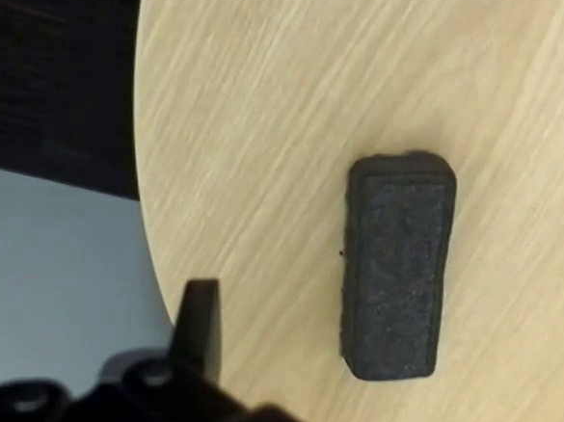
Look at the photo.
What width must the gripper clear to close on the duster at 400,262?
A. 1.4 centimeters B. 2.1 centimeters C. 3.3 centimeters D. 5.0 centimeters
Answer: D.
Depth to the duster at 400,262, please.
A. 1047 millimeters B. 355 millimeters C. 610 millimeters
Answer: B.
